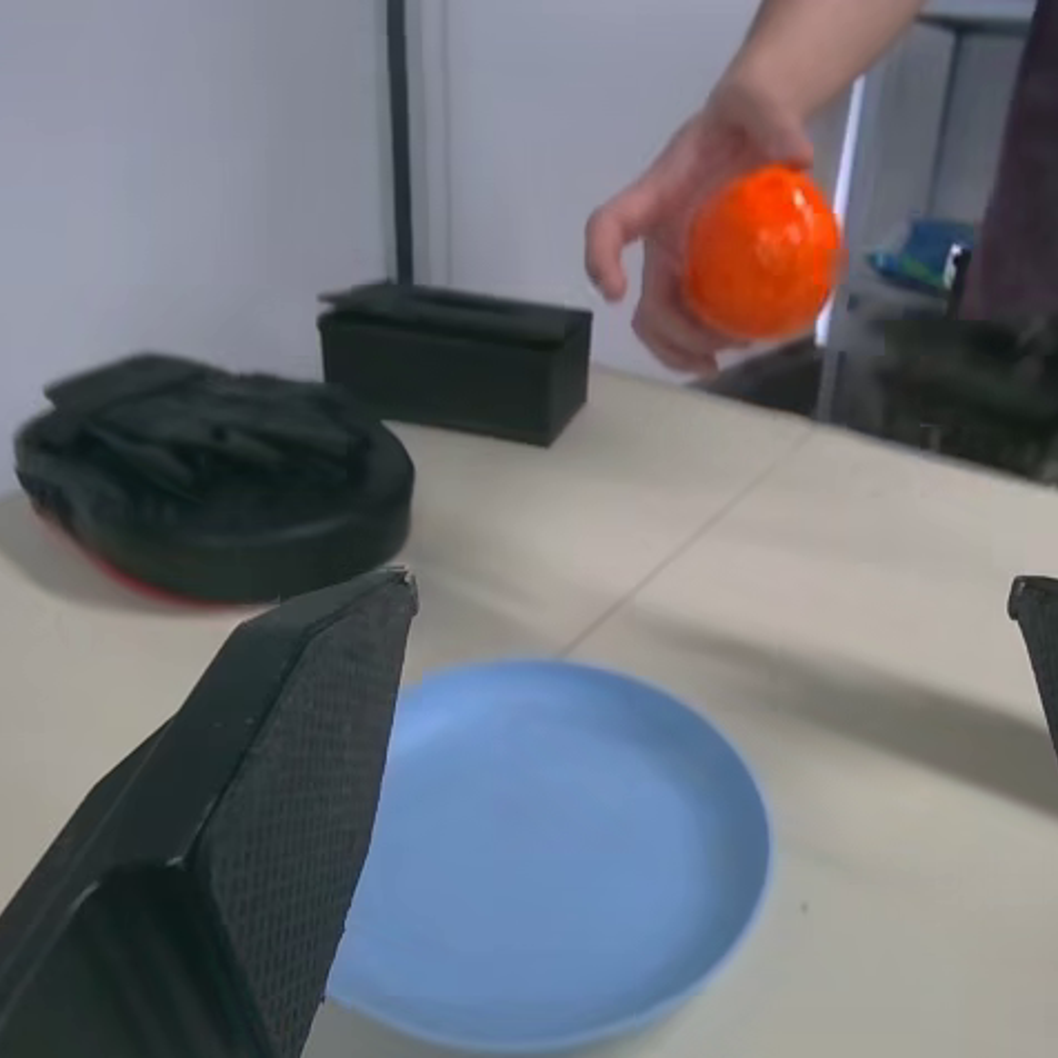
[request] In this image, is the fruit narrower than 10 centimetres?
[reply] Yes.
[request] Depth reading at the fruit? Measure in centimeters. No need to be exact.
[reply] 35 centimetres.
